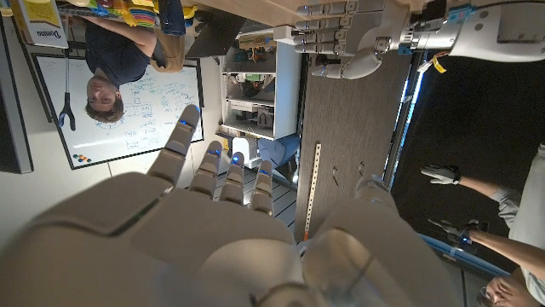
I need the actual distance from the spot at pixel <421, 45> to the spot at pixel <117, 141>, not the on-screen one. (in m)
2.064 m.
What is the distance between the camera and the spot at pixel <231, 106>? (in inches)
96.2 in.
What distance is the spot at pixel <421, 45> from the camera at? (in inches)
13.1 in.
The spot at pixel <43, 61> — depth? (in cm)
125.8 cm.
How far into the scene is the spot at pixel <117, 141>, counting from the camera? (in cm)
165.0 cm.
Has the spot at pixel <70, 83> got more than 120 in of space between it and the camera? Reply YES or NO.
NO.
